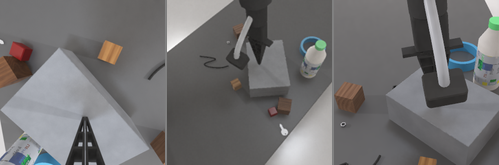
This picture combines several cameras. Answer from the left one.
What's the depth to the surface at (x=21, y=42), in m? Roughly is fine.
About 0.18 meters.
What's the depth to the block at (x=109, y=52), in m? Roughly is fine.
About 0.14 meters.
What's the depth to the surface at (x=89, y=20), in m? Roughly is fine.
About 0.16 meters.
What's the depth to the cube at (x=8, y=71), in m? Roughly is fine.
About 0.16 meters.
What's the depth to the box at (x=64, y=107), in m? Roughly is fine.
About 0.13 meters.
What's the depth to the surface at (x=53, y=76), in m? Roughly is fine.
About 0.12 meters.
